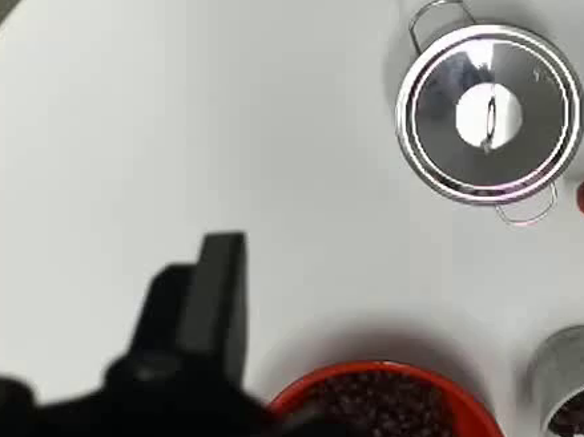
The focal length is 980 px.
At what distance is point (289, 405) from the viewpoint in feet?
2.038

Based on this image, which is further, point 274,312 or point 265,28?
point 274,312

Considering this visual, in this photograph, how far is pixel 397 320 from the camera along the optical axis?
2.101 feet

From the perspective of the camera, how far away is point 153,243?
2.094ft

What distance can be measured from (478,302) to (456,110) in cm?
16.0

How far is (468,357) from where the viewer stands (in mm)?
645

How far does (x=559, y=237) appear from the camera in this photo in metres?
0.611

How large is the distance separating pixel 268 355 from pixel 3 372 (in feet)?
0.602

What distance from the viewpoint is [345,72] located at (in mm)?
587

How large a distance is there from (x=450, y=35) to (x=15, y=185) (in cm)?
30.1

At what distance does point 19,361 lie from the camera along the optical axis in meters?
0.677

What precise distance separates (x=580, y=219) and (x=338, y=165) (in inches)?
6.10

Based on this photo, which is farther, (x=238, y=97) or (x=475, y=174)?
(x=238, y=97)

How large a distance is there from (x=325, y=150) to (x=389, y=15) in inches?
3.66

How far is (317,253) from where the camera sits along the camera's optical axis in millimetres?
629

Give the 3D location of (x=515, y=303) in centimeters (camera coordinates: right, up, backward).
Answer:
(14.4, -5.4, -62.9)

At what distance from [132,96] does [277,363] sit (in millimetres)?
201

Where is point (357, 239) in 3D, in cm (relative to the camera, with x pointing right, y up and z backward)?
(4.2, -1.3, -62.3)

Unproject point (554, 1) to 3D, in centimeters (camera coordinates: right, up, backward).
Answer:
(15.4, 12.7, -56.1)

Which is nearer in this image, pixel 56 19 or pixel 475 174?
pixel 475 174

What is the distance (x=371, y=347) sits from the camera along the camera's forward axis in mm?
648
